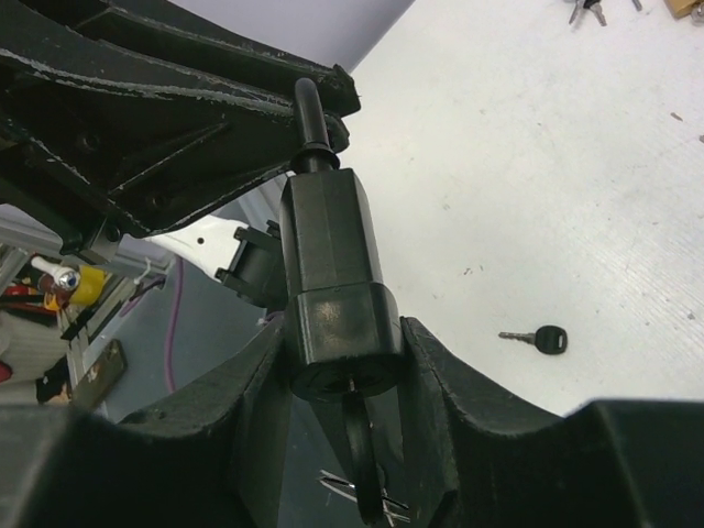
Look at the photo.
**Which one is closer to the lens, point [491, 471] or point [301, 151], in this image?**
point [491, 471]

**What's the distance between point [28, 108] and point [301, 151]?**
7.9 cm

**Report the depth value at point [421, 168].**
58.0 cm

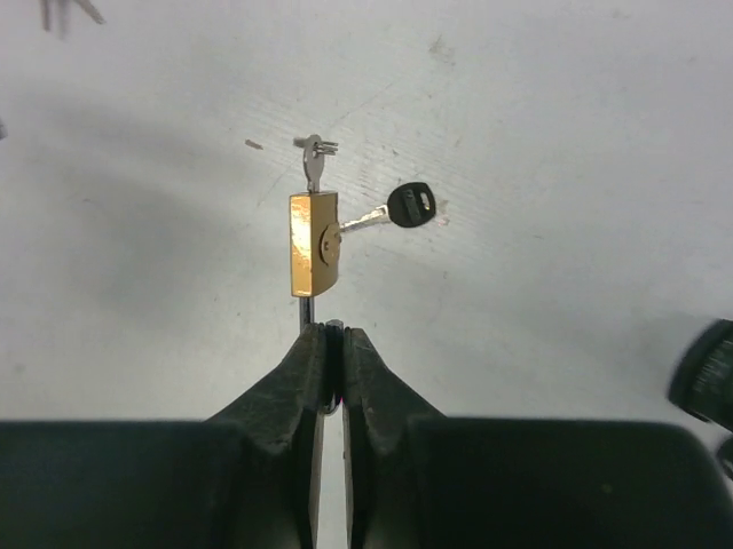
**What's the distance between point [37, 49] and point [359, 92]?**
22.5 cm

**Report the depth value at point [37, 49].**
32.6 cm

